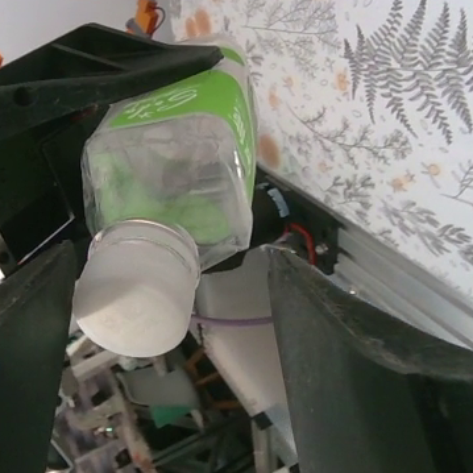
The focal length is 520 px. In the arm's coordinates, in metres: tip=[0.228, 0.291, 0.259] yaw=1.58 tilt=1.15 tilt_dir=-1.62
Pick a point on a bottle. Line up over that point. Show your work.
Bottle: pixel (167, 161)
Going straight down, the gripper lands at: (190, 248)
Error right in the image ≈ -0.030 m
Error up in the image ≈ 0.005 m
Image right, in the arm's axes = (cos(yaw), sin(yaw)) = (cos(1.58), sin(1.58)) = (-0.009, 1.000)
Image up, in the arm's axes = (-sin(yaw), cos(yaw)) = (-1.000, -0.009)
Move = error right × image right + error up × image up = -0.030 × (-0.009, 1.000) + 0.005 × (-1.000, -0.009) = (-0.005, -0.030) m
Goal = tip + move = (0.228, 0.291) + (-0.005, -0.030) = (0.223, 0.261) m
Length of the move = √((-0.005)² + (-0.030)²) = 0.030 m
Lined up to begin with (within 0.02 m)? 0.030 ≥ 0.02, so no
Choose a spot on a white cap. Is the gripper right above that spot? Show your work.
White cap: pixel (136, 289)
Going straight down, the gripper lands at: (190, 248)
Error right in the image ≈ 0.011 m (measured parallel to the ground, though from here the point appears left of the landing spot)
Error up in the image ≈ 0.007 m (measured parallel to the ground, though from here the point appears below the landing spot)
Image right, in the arm's axes = (cos(yaw), sin(yaw)) = (cos(1.58), sin(1.58)) = (-0.009, 1.000)
Image up, in the arm's axes = (-sin(yaw), cos(yaw)) = (-1.000, -0.009)
Move = error right × image right + error up × image up = 0.011 × (-0.009, 1.000) + 0.007 × (-1.000, -0.009) = (-0.007, 0.011) m
Goal = tip + move = (0.228, 0.291) + (-0.007, 0.011) = (0.221, 0.302) m
Length of the move = √((-0.007)² + 0.011²) = 0.013 m
Lined up (within 0.02 m)? 0.013 < 0.02, so yes
